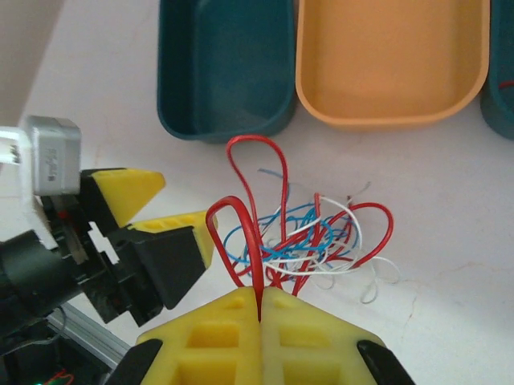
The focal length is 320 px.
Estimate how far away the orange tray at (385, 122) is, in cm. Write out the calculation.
Actual size ≈ 16.3 cm
Opposite edges: (296, 64), (487, 64)
Size in pixels = 487 - 296 = 191 px
Distance from the camera = focal length · actual size / size in pixels = 320 · 16.3 / 191 = 27.3 cm
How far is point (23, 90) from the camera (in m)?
0.588
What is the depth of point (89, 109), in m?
0.492
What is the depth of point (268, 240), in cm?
37.0
